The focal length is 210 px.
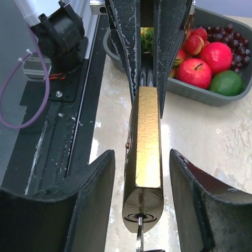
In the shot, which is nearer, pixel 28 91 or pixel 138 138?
pixel 138 138

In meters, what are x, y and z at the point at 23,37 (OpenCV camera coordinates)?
(-0.266, -0.229, 0.560)

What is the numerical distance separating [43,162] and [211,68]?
16.14 inches

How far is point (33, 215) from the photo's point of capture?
4.6cm

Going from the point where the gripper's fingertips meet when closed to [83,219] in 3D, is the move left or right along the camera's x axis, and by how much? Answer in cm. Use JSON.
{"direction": "left", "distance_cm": 2.6}

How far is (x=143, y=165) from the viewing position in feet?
0.242

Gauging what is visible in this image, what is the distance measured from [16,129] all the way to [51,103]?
0.295 feet

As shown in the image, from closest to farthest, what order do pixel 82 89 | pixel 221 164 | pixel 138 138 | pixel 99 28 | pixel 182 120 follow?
1. pixel 138 138
2. pixel 221 164
3. pixel 182 120
4. pixel 82 89
5. pixel 99 28

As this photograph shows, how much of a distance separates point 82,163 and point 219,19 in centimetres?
49.2

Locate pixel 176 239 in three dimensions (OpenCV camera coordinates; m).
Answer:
(0.089, 0.202, 0.357)

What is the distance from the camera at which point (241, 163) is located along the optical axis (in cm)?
41.3

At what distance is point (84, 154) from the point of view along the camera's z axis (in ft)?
1.410

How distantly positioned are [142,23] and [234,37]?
17.73 inches

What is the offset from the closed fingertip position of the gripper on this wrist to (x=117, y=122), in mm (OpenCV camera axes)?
(-30, -29, 310)

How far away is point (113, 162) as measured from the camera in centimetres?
14.4

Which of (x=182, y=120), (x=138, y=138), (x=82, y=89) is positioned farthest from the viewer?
(x=82, y=89)

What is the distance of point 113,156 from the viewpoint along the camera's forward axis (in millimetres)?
143

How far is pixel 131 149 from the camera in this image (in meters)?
0.082

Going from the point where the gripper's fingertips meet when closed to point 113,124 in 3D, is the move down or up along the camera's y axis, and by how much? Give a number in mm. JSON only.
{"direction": "up", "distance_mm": 24}

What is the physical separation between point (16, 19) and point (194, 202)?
68.8 centimetres

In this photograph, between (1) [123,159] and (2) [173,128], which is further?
(2) [173,128]

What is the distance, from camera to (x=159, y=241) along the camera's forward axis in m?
0.356

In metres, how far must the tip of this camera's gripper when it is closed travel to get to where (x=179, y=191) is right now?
0.047

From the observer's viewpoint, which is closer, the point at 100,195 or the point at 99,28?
the point at 100,195

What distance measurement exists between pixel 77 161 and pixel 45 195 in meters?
0.363

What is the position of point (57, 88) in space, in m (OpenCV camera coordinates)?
(-0.154, -0.086, 0.484)

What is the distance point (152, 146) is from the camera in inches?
3.10
